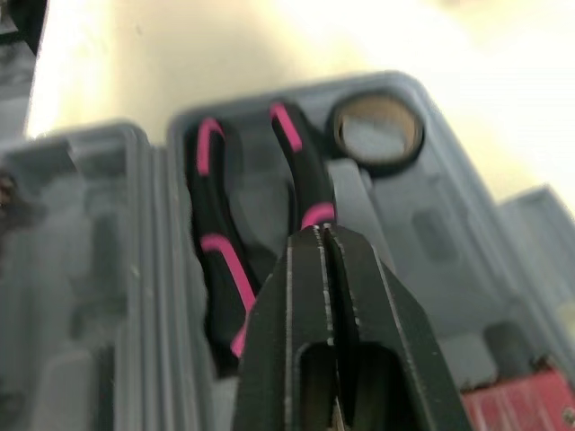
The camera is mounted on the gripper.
What is the depth value of the point at (223, 356)? Tell me briefly.
Answer: 10.8 cm.
Please compute the straight-line distance between the point at (207, 133) and the point at (514, 329). Tell me briefly.
Answer: Around 13.5 cm, point to point.
Is the point at (514, 329) further away from the camera than the point at (472, 47)? Answer yes or no.
Answer: No
Nearer to camera: the point at (40, 212), or the point at (108, 30)? Tell me briefly.
Answer: The point at (40, 212), by the look of it.
Estimate how far from the lens the point at (207, 133) is. Tell me briefly.
Answer: Looks like 14.2 cm.
Depth of the point at (470, 217) from the viewer? Tell me briefly.
Answer: Roughly 13.7 cm from the viewpoint.
Now find how far the point at (40, 212) is from the point at (223, 356). Tell me briefly.
Answer: Roughly 11.1 cm.
